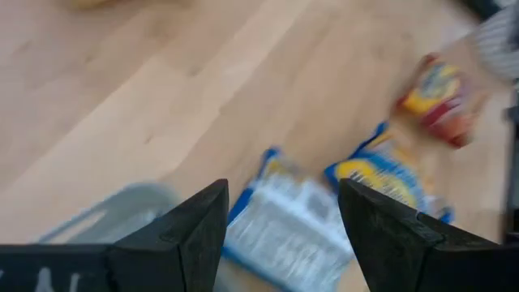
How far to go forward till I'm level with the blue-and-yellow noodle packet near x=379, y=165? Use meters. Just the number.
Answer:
0.160
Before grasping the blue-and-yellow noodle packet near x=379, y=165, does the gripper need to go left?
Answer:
no
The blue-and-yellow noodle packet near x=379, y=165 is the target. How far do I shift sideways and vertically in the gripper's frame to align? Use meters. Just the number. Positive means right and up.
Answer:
(0.115, -0.057)
